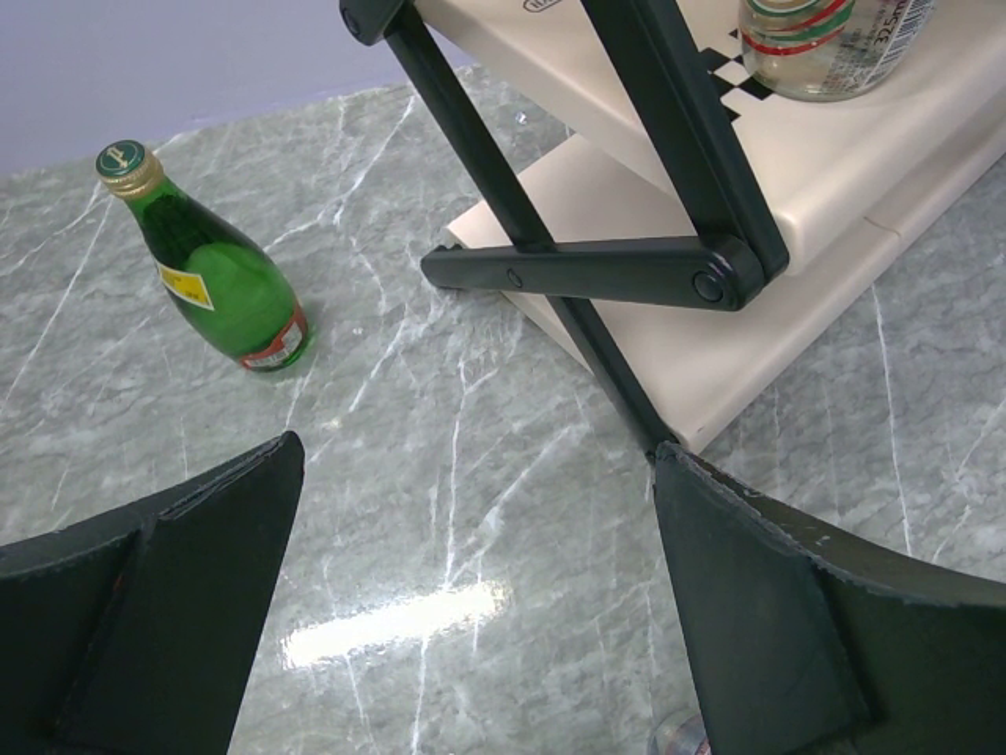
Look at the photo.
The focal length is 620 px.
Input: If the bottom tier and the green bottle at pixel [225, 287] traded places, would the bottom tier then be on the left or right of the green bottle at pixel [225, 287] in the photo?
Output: left
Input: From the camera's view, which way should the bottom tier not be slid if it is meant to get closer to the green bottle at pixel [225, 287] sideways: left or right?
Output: right
